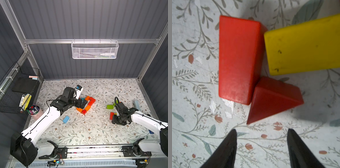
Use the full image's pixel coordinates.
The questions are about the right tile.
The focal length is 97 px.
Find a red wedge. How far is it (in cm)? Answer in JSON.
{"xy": [273, 99], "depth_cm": 7.9}
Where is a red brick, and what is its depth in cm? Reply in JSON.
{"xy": [238, 58], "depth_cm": 7.2}
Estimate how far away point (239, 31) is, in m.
0.066
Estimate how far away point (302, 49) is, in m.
0.064
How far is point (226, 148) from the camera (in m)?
0.070
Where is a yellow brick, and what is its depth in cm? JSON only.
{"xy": [318, 41], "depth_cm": 6.0}
